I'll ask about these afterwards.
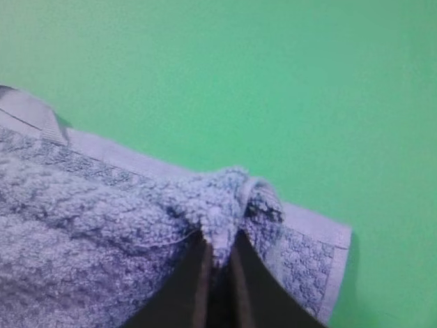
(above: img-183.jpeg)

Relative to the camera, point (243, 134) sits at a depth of 9 in.
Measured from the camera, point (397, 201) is 9 in away.
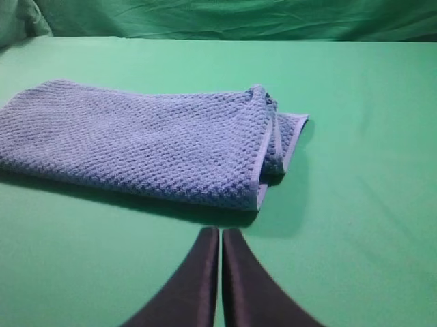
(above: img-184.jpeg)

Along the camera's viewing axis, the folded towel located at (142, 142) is 18 in out.
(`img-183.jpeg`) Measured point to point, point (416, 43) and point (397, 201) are 4 in apart.
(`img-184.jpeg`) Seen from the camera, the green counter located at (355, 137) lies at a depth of 18 in.
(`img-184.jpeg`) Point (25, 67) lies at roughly 33 in from the camera.
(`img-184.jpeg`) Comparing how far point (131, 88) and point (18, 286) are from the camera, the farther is point (131, 88).
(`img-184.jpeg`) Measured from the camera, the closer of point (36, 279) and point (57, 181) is point (36, 279).
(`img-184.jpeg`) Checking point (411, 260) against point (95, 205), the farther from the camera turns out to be point (95, 205).
